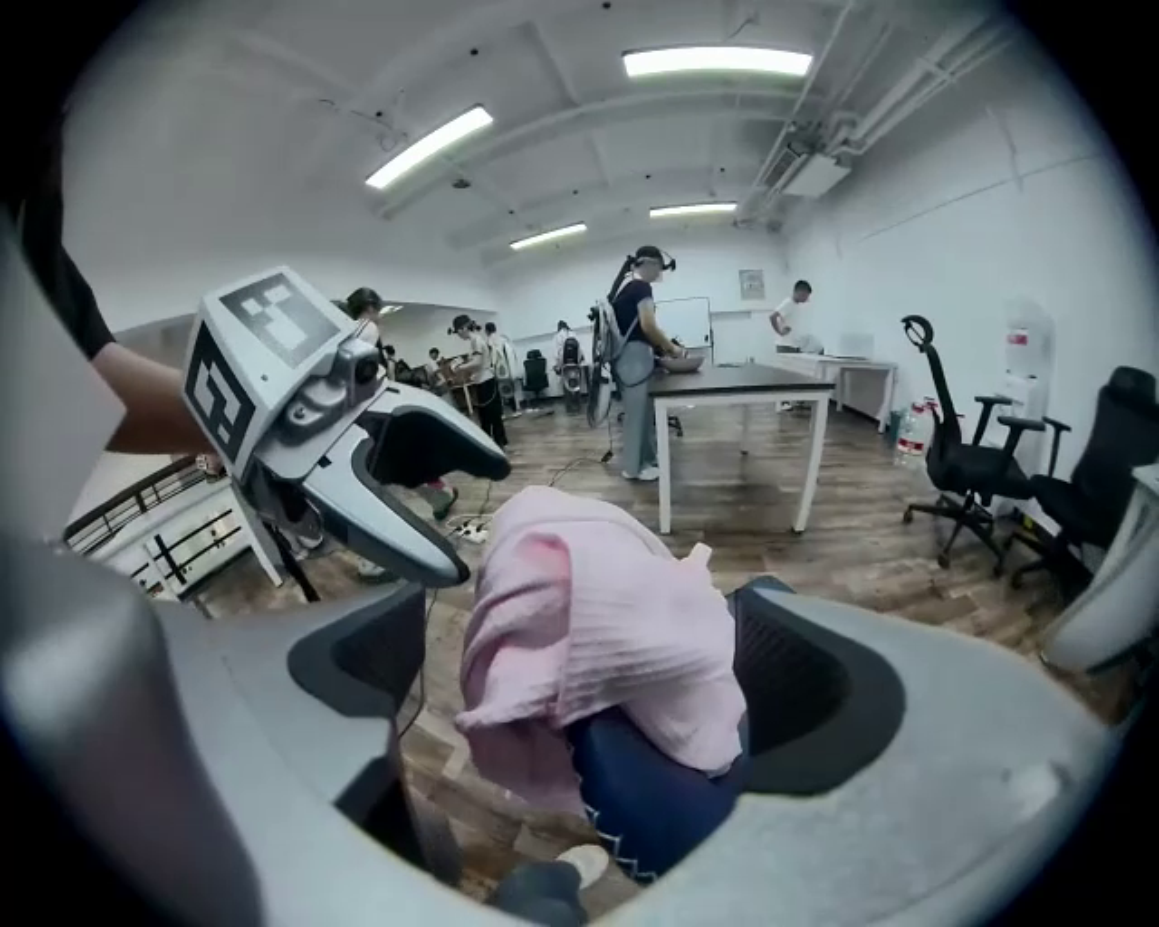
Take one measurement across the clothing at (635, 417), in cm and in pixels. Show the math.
Physical size ≈ 91.3 cm
Edges: (634, 341), (636, 475)
Size in pixels = √((636 - 634)² + (475 - 341)²) = 134 px
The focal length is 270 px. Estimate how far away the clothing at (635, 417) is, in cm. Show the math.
Distance from the camera = focal length · physical size / size in pixels = 270 · 91.3 / 134 = 184.0 cm
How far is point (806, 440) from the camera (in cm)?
206.9
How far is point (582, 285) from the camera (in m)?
4.479
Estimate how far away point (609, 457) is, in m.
2.341
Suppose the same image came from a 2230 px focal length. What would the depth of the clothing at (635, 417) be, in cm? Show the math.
Distance from the camera = focal length · physical size / size in pixels = 2230 · 91.3 / 134 = 1519.4 cm
